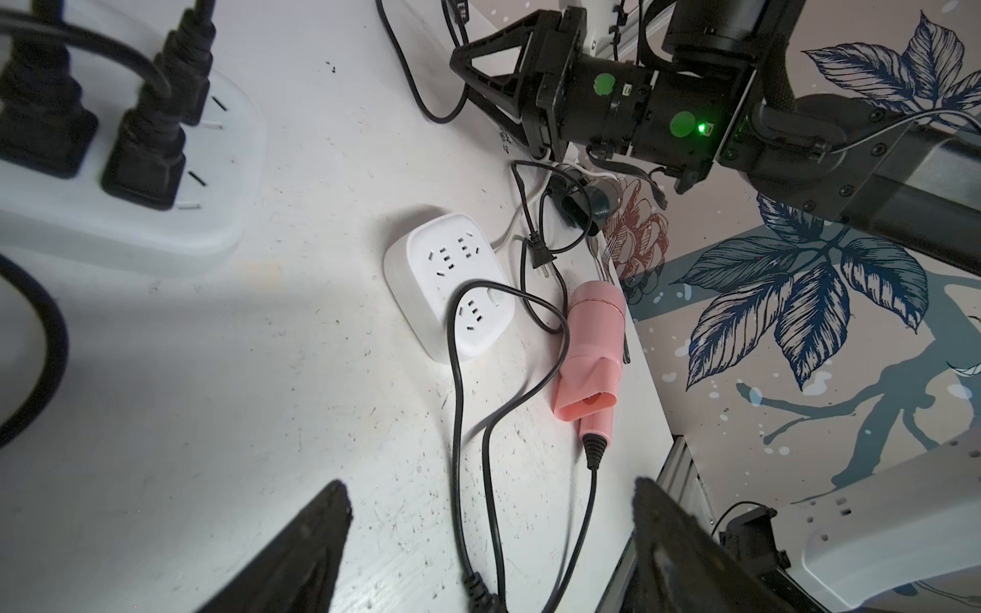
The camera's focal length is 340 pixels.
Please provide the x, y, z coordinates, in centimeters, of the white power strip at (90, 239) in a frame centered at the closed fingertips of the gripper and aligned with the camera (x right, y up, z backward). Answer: (-13.8, 7.0, -2.3)
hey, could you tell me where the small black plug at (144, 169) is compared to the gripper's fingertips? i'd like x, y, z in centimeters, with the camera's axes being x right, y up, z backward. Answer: (-12.1, 9.3, -2.5)
